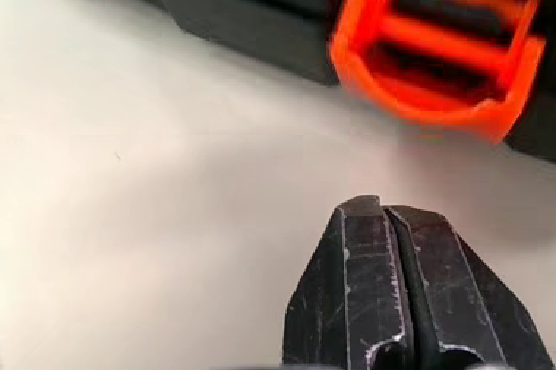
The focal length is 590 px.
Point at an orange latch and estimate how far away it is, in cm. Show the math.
Location: (436, 50)
Edges: (338, 16), (535, 77)
Apparent span = sqrt((535 - 338)^2 + (77 - 16)^2) = 206 px
Physical span: about 3.0 cm
Depth = focal length * physical span / apparent span = 590 * 3.0 / 206 = 8.6 cm
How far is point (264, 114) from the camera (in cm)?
12.5
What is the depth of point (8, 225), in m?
0.116
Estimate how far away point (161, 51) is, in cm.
13.2
